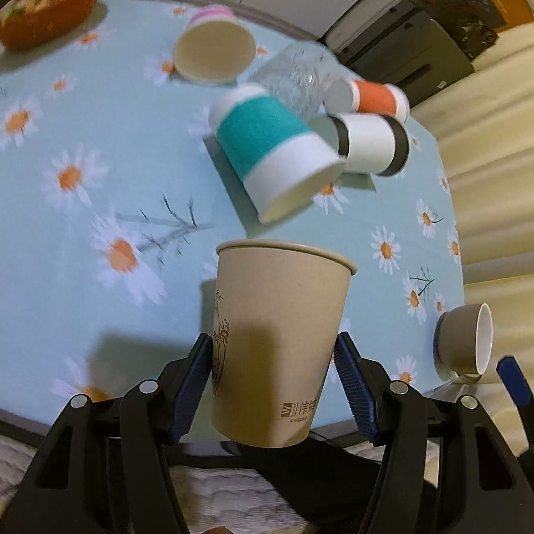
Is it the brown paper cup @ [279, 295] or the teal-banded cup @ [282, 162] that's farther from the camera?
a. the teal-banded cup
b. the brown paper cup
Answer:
a.
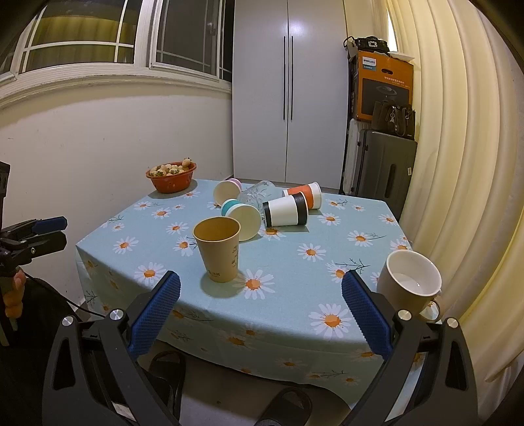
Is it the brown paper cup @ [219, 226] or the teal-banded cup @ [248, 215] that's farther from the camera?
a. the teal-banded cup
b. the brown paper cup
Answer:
a.
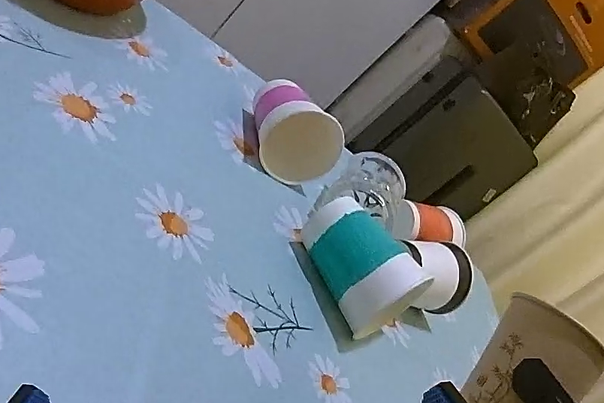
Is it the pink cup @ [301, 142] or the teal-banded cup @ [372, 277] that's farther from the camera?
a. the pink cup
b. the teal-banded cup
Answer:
a.
